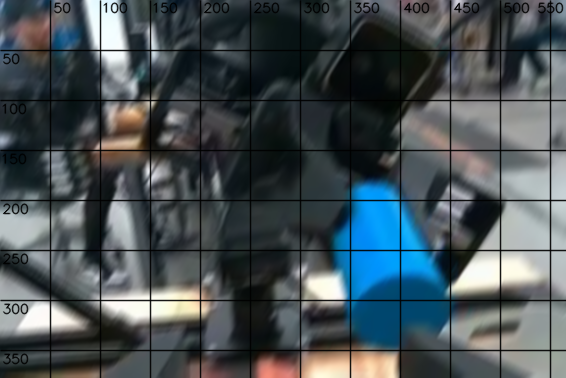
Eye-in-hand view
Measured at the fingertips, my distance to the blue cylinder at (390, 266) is 6.3 cm.
